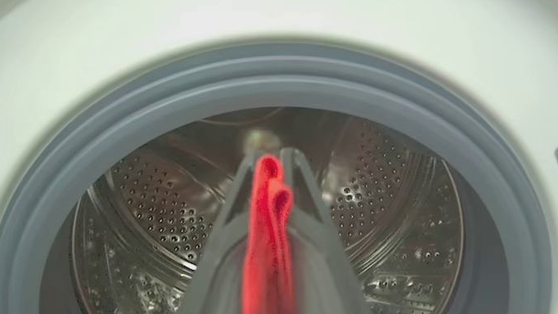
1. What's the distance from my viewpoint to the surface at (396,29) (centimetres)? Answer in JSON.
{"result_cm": 19.4}
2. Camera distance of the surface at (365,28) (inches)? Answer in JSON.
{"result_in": 7.6}
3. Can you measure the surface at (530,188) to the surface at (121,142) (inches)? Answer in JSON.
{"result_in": 8.9}
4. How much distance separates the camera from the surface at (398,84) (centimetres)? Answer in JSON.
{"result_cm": 20.1}
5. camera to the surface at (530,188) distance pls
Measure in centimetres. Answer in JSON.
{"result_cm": 22.7}
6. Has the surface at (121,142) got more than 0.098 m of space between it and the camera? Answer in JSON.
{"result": true}
